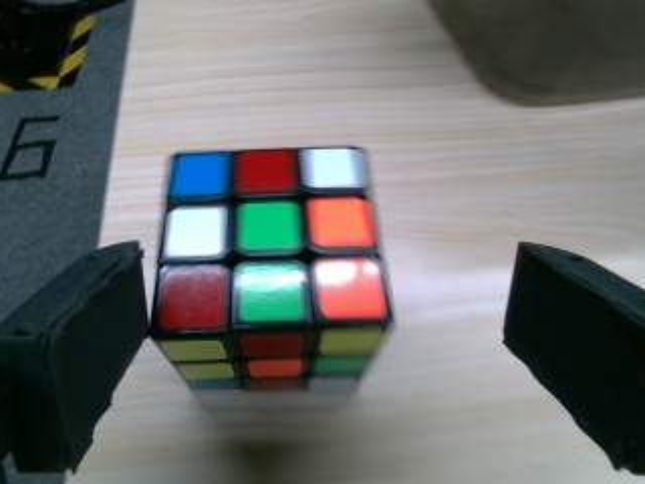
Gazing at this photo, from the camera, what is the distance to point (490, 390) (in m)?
0.15

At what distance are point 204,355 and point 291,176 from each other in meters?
0.05

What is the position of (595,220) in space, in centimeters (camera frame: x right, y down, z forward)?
(11.4, -0.9, 19.1)

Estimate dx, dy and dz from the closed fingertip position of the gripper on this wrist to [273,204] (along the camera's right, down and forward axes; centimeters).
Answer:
(-1.4, -1.7, 0.0)

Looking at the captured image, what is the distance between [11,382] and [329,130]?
17.6 centimetres

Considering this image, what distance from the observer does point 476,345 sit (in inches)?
6.23

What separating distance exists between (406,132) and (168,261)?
0.492 ft

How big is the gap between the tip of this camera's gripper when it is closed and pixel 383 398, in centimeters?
5.8

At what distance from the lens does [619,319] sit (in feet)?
0.23

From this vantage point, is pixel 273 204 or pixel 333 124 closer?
pixel 273 204

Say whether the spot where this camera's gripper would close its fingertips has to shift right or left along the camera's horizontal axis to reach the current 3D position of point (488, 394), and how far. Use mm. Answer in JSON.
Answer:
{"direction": "right", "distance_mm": 54}

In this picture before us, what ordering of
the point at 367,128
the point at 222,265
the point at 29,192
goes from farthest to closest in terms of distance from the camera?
the point at 29,192 > the point at 367,128 > the point at 222,265

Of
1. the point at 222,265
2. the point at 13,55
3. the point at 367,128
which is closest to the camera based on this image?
the point at 222,265

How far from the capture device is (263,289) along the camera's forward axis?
103 millimetres

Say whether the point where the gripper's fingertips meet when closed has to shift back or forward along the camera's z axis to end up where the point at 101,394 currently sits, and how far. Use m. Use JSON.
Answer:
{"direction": "back", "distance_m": 0.042}

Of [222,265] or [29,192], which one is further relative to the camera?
[29,192]

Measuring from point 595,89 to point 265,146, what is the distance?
16.3 cm

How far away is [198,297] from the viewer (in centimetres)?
10.1

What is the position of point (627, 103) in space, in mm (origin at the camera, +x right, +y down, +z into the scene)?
(154, -70, 233)

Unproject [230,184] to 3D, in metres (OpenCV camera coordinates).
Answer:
(-0.025, -0.015, 0.117)

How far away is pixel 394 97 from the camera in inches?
8.91

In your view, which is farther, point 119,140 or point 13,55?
point 13,55

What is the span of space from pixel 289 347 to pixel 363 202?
0.138 feet

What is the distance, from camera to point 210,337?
9.9cm

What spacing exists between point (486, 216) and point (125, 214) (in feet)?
0.50

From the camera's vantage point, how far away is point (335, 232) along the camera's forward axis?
11.1cm

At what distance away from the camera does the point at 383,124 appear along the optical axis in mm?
216
